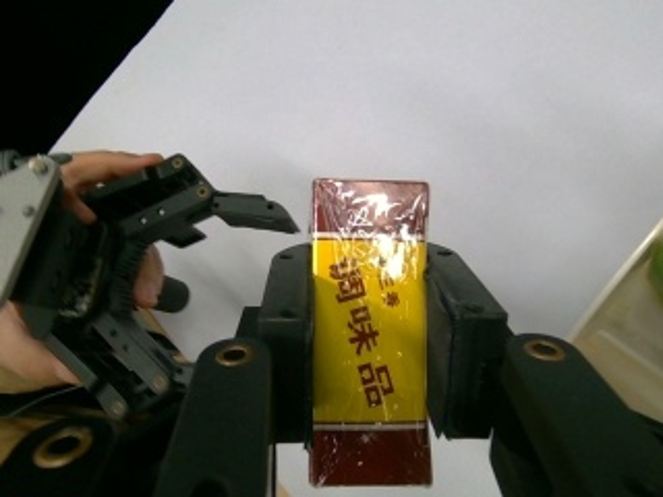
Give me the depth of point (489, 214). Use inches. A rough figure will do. 12
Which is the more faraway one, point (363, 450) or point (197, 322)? point (197, 322)
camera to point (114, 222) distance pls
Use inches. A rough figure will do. 9
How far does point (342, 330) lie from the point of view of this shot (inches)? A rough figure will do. 4
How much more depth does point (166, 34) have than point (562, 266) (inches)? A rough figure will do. 9
